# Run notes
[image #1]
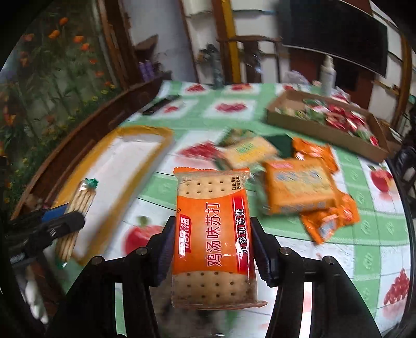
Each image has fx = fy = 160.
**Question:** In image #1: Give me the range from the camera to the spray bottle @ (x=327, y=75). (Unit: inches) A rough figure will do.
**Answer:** 13 inches, roughly.

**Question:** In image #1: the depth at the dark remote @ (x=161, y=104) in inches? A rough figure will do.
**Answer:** The depth is 21 inches.

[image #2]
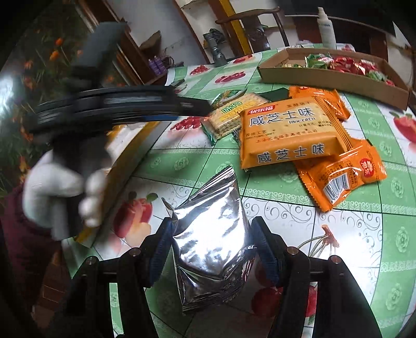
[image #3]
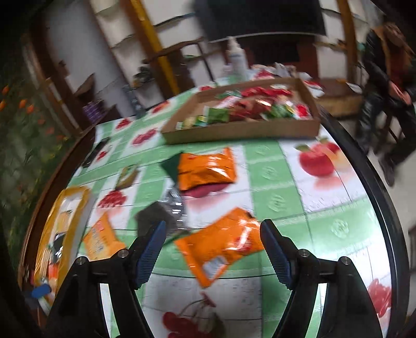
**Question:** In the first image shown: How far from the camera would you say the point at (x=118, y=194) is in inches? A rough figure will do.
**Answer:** That's 10 inches.

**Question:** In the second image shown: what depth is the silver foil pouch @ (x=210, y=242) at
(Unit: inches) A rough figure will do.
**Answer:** The camera is 4 inches from the silver foil pouch @ (x=210, y=242).

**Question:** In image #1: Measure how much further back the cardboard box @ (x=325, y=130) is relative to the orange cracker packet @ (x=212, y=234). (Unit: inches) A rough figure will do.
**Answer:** Looks like 6 inches.

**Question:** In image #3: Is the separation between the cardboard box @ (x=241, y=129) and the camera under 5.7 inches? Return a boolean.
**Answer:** False

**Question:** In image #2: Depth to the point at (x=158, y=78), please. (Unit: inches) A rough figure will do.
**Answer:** Maybe 50 inches.

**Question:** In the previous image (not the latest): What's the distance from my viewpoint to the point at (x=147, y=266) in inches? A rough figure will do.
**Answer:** Roughly 3 inches from the viewpoint.

